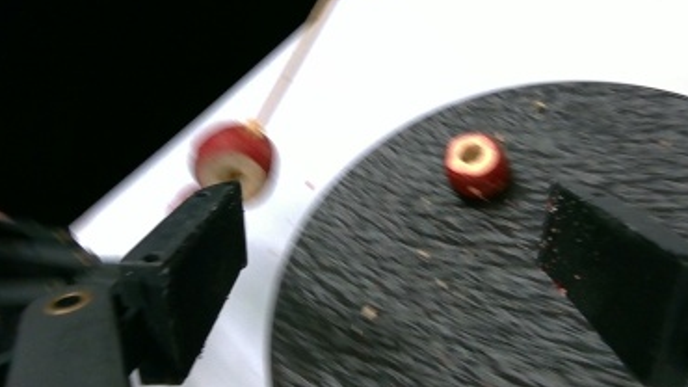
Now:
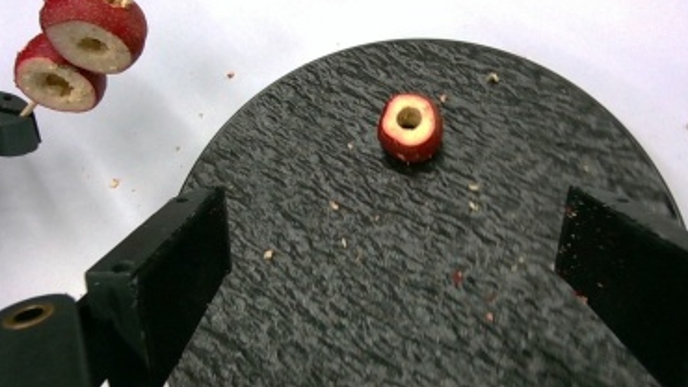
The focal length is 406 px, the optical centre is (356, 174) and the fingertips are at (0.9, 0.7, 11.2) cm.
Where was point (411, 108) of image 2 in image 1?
[472, 146]
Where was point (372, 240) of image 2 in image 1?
[459, 274]
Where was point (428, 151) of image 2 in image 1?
[498, 178]
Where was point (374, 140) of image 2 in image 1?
[450, 184]
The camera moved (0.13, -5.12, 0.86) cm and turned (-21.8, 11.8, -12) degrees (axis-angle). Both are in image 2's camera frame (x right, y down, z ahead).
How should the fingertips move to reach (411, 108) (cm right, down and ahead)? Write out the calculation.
Match in image 1: (472, 146)
Lens distortion: small
Without the rotation = (472, 146) rotated by (21.8, -11.8, 12) degrees = (412, 2)
Shift in y = 2 - 108 = -106 px
Pixels from centre = 2 - 174 = -172 px
Depth = (focal length * move down - pixels from centre * move ahead) / shift = (406 * (-5.12) - (-172) * 0.86) / (-106) = (-2078.72 - (-147.92)) / (-106) = -1930.8 / (-106) = 18.2 cm
Right of the camera = (x - centre x) * depth / focal length = (411 - 356) * 18.2 / 406 = 2.5 cm
Down from the camera = (y - centre y) * depth / focal length = (108 - 174) * 18.2 / 406 = -3.0 cm
From the fingertips = (right, down, depth) - fingertips = (2.5, -3.0, 18.2) - (0.9, 0.7, 11.2) = (1.6, -3.7, 7.0) cm
If I closed now, would that point be between the fingertips? no
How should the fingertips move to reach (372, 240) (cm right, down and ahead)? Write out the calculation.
Match in image 1: (459, 274)
Lens distortion: small
Without the rotation = (459, 274) rotated by (21.8, -11.8, 12) degrees = (366, 127)
Shift in y = 127 - 240 = -113 px
Pixels from centre = 127 - 174 = -47 px
Depth = (focal length * move down - pixels from centre * move ahead) / shift = (406 * (-5.12) - (-47) * 0.86) / (-113) = (-2078.72 - (-40.42)) / (-113) = -2038.3 / (-113) = 18.0 cm
Right of the camera = (x - centre x) * depth / focal length = (372 - 356) * 18.0 / 406 = 0.7 cm
Down from the camera = (y - centre y) * depth / focal length = (240 - 174) * 18.0 / 406 = 2.9 cm
From the fingertips = (right, down, depth) - fingertips = (0.7, 2.9, 18.0) - (0.9, 0.7, 11.2) = (-0.2, 2.2, 6.8) cm
If I closed now, would that point be between the fingertips? no
